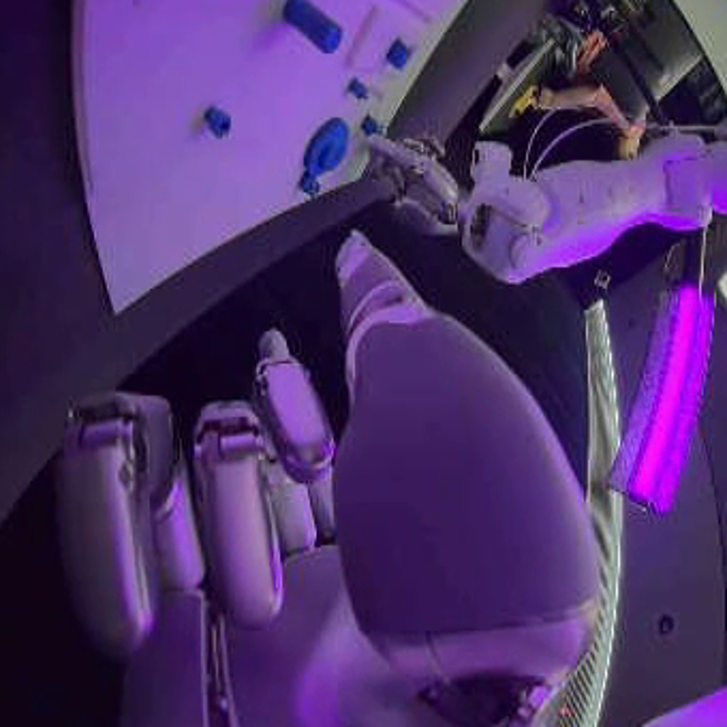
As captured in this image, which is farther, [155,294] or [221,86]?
[155,294]

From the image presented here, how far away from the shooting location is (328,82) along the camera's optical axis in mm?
209

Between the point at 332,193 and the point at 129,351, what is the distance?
32.9 cm

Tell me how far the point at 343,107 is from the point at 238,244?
167 mm

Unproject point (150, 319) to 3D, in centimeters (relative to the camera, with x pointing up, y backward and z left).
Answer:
(3.8, -25.2, 22.1)

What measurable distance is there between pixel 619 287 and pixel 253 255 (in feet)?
10.148

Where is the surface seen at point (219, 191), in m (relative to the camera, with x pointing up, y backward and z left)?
(0.114, -0.205, 0.118)

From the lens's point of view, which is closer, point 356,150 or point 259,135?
point 259,135

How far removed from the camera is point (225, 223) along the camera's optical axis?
24.8 centimetres

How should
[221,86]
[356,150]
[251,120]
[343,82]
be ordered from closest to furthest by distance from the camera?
[221,86]
[251,120]
[343,82]
[356,150]

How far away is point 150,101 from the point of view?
0.327ft

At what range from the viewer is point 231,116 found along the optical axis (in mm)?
156

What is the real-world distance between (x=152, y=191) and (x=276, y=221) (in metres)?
0.205

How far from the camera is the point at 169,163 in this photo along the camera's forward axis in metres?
0.141

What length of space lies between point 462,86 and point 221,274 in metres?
0.510

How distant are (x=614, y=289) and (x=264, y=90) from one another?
10.317 feet

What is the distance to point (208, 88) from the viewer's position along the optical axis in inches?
4.87

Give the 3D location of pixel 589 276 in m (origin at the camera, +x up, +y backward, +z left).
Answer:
(0.677, -2.222, -2.149)

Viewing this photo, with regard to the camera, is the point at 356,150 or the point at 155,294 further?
the point at 356,150

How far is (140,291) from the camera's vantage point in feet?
0.664

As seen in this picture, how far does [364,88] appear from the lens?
240 mm

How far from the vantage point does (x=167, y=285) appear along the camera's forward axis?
0.245 m

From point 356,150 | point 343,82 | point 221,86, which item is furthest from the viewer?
point 356,150
